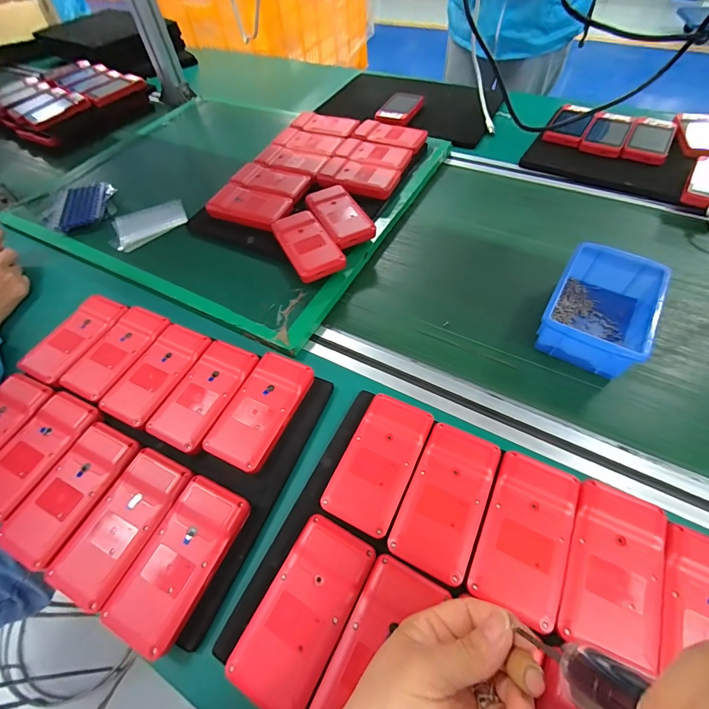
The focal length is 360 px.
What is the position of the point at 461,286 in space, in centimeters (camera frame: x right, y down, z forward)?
(14.4, -9.2, 48.9)

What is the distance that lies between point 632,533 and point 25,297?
2.460 ft

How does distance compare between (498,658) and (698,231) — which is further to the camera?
(698,231)

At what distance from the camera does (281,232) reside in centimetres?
49.7

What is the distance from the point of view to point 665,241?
0.522m

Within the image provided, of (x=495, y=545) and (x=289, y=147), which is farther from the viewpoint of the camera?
(x=289, y=147)

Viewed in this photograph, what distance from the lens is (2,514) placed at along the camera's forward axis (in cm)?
32.6

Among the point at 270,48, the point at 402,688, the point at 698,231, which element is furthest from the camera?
the point at 270,48

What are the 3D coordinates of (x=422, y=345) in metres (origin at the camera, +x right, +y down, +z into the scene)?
(0.083, -0.011, 0.439)

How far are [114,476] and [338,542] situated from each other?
22.0 cm

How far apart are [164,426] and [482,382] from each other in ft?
1.110

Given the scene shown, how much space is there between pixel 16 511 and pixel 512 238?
67.9 centimetres

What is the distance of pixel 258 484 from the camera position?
1.100 ft

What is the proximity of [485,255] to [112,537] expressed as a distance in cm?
54.7

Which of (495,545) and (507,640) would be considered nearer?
(507,640)

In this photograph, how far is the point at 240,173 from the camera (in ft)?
1.919

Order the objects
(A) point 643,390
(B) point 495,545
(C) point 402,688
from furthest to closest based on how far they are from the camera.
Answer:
(A) point 643,390, (B) point 495,545, (C) point 402,688

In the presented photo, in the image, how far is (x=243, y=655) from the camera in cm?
26.0

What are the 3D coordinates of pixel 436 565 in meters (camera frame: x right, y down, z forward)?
(0.064, 0.163, 0.281)

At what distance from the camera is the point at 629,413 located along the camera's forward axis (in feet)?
1.240

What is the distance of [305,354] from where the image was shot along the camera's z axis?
0.435 meters

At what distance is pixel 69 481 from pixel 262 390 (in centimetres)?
19.2

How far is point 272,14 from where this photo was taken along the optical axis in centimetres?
103.8
